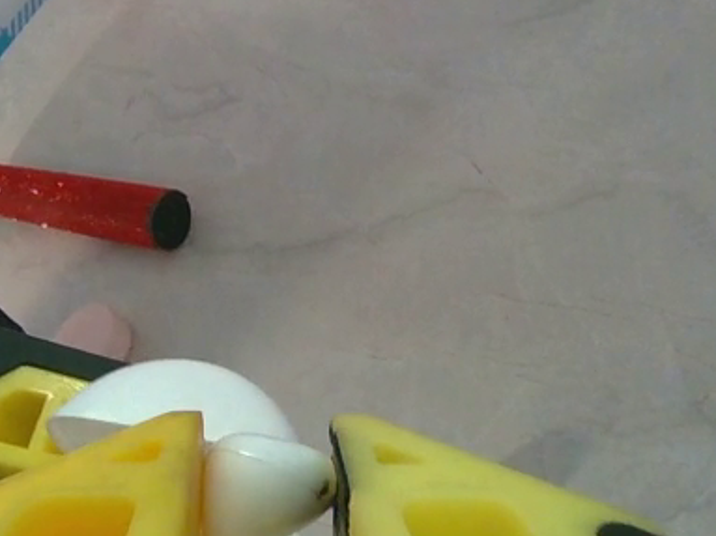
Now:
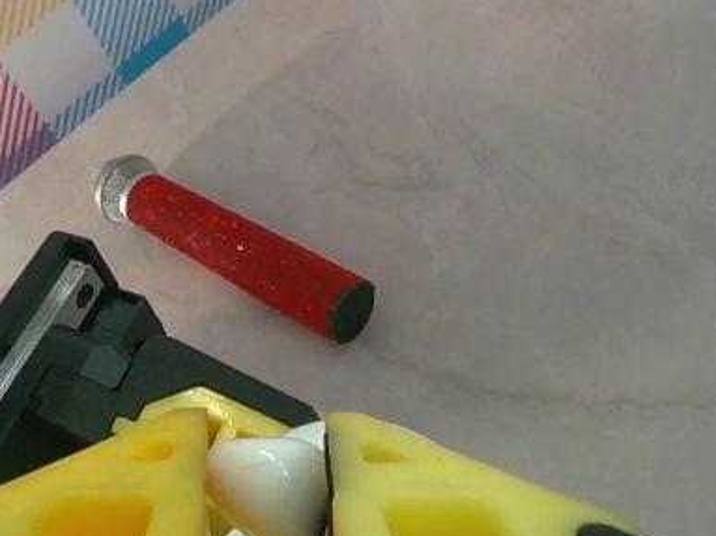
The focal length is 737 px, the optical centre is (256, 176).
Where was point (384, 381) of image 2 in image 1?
[209, 270]
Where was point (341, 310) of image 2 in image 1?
[156, 220]
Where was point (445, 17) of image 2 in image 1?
out of view
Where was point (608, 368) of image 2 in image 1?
[378, 198]
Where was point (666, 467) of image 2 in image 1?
[427, 257]
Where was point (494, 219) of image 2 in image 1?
[279, 112]
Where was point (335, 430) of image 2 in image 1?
on the gripper
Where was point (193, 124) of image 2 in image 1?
[26, 116]
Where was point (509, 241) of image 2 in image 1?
[292, 126]
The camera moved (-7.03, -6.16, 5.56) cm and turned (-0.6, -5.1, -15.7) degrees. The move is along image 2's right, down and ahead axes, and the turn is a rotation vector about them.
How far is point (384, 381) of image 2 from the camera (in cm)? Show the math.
Same point in image 1: (209, 270)
Lens distortion: small
With the camera's turn undone = (209, 270) rotated by (0.6, 5.1, 15.7) degrees = (251, 255)
Disparity in x = 251 - 384 = -133 px
Pixels from centre = 251 - 256 = -5 px
Depth = (focal length * move right - pixels from centre * move ahead) / disparity = (737 * (-7.03) - (-5) * 5.56) / (-133) = (-5181.11 - (-27.8)) / (-133) = -5153.31 / (-133) = 38.7 cm
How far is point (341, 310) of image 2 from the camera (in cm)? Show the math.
Same point in image 1: (156, 220)
Lens distortion: small
With the camera's turn undone = (156, 220) rotated by (0.6, 5.1, 15.7) degrees = (214, 192)
Disparity in x = 214 - 341 = -127 px
Pixels from centre = 214 - 256 = -42 px
Depth = (focal length * move right - pixels from centre * move ahead) / disparity = (737 * (-7.03) - (-42) * 5.56) / (-127) = (-5181.11 - (-233.52)) / (-127) = -4947.59 / (-127) = 39.0 cm
